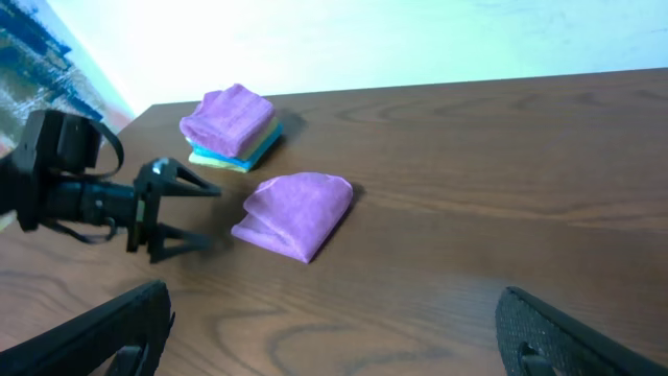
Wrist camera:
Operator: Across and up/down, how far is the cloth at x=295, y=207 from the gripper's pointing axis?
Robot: To center the cloth at x=295, y=207 on the tool axis, the gripper moves 5.3 centimetres left and 16.1 centimetres down.
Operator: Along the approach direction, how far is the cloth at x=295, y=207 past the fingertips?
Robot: Around 36.4 centimetres to go.
